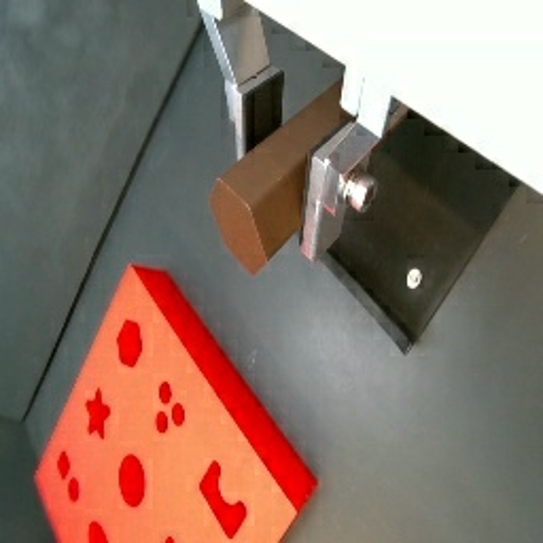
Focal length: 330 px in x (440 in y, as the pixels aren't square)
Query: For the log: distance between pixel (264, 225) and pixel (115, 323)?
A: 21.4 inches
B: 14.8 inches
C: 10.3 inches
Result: C
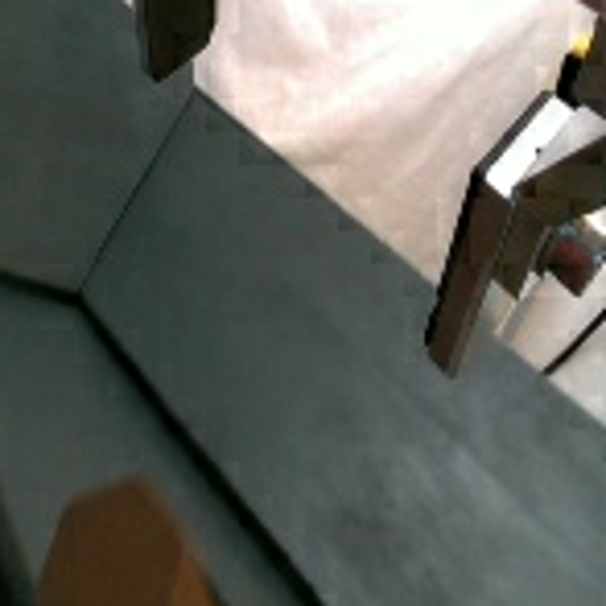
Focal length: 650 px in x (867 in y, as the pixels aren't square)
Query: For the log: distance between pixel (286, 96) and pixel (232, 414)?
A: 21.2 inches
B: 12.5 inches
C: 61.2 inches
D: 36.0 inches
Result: B
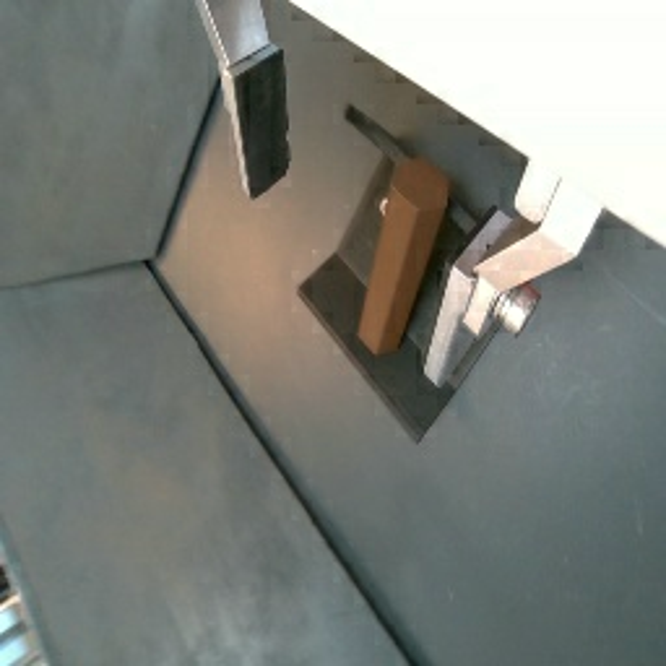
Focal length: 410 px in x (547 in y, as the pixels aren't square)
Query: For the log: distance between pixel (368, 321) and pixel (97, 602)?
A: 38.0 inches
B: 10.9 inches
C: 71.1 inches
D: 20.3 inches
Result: B
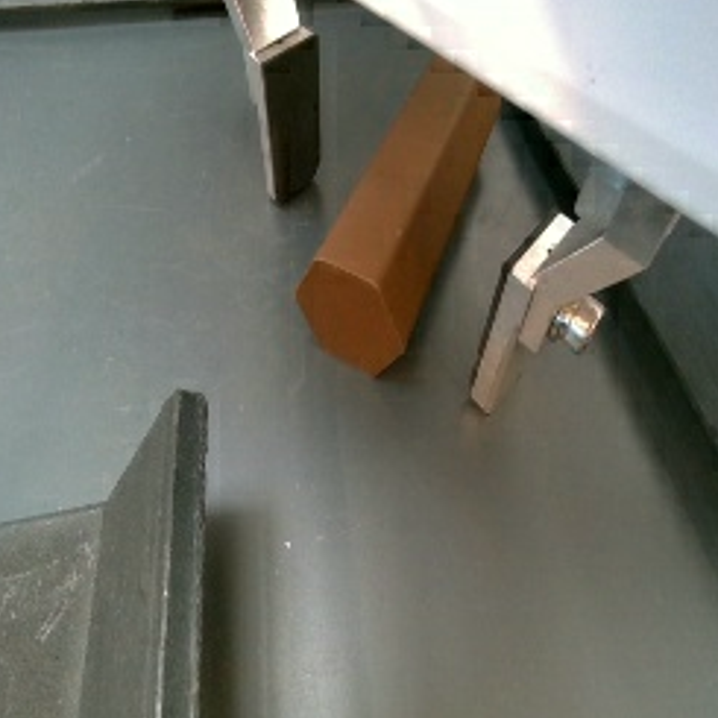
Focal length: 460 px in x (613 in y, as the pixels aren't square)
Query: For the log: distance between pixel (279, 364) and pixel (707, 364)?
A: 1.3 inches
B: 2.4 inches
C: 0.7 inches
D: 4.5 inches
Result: D
